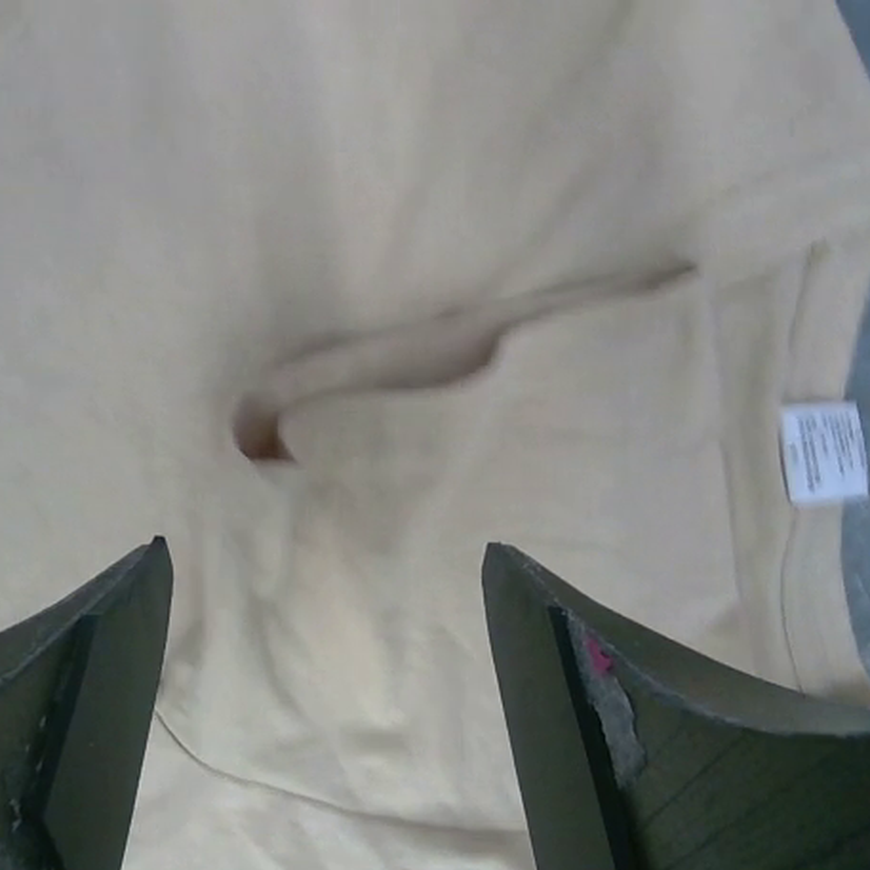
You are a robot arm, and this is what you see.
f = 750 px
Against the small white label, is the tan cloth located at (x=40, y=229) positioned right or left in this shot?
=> left
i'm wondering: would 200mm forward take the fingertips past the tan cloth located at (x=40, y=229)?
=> yes
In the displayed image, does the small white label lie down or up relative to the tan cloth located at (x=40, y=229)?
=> down
